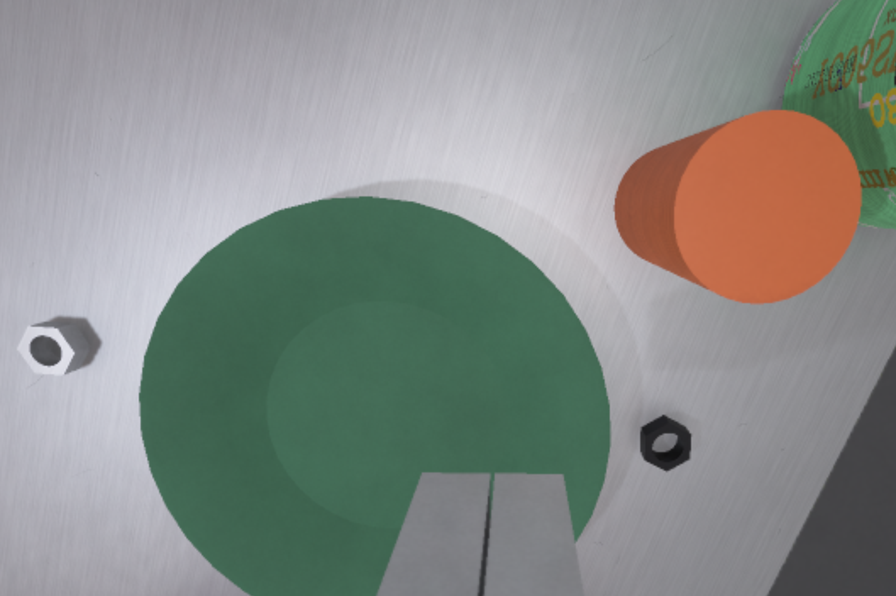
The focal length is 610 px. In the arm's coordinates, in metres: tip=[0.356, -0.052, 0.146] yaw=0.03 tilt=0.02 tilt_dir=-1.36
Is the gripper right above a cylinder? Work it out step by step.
Cylinder: at (744, 205)
Spot straight below the gripper: (502, 390)
Error right in the picture ≈ 0.050 m
Error up in the picture ≈ 0.064 m
Picture right, in the arm's axes = (cos(yaw), sin(yaw)) = (cos(0.03), sin(0.03)) = (1.000, 0.030)
Picture up, in the arm's axes = (-sin(yaw), cos(yaw)) = (-0.030, 1.000)
Move = error right × picture right + error up × picture up = 0.050 × (1.000, 0.030) + 0.064 × (-0.030, 1.000) = (0.048, 0.066) m
Goal = tip + move = (0.356, -0.052) + (0.048, 0.066) = (0.404, 0.014) m
Length of the move = √(0.048² + 0.066²) = 0.082 m
Lined up (within 0.02 m)? 0.082 ≥ 0.02, so no
